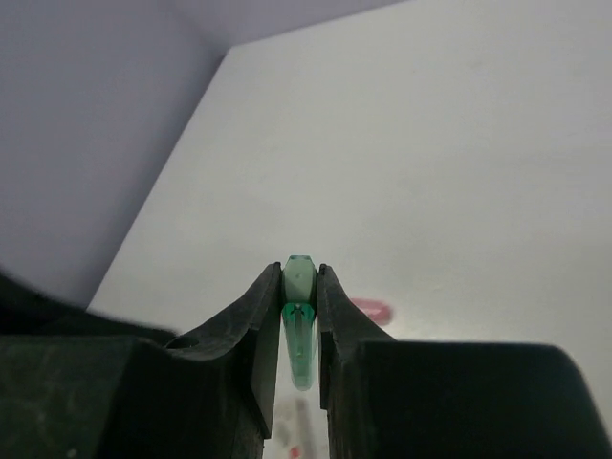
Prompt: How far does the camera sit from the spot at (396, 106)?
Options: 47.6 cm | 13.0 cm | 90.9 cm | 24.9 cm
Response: 47.6 cm

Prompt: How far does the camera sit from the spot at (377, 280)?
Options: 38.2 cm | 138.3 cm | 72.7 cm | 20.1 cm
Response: 38.2 cm

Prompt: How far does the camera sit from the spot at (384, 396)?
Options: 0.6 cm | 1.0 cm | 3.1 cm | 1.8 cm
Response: 3.1 cm

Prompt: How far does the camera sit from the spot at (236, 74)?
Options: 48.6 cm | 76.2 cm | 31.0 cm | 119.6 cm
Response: 76.2 cm

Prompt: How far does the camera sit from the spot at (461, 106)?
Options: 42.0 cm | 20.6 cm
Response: 42.0 cm

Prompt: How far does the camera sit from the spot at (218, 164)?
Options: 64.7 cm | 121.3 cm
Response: 64.7 cm

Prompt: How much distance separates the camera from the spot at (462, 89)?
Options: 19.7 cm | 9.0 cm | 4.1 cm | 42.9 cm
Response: 42.9 cm

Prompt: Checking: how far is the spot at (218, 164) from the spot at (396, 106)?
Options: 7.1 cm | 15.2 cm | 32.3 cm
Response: 32.3 cm

